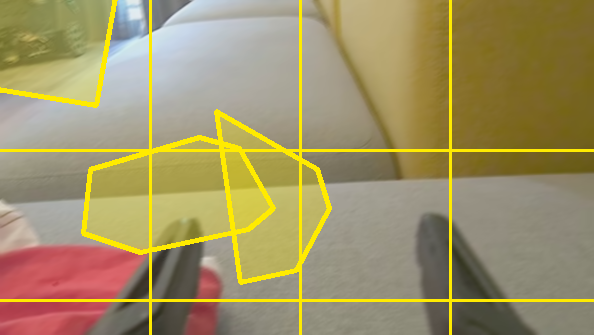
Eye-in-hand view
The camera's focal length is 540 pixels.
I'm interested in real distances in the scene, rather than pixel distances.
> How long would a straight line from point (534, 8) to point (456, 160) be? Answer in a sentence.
They're about 177 mm apart.
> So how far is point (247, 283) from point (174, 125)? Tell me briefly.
About 430 mm.
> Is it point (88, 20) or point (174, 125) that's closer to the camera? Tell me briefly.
Closer: point (174, 125)
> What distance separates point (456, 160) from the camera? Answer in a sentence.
I'd estimate 611 mm.
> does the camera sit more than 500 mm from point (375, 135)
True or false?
True
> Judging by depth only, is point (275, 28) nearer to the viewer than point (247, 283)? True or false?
False
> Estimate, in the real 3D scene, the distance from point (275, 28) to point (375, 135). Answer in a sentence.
I get 757 mm.
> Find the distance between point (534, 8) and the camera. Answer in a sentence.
It's roughly 542 mm from the lens.
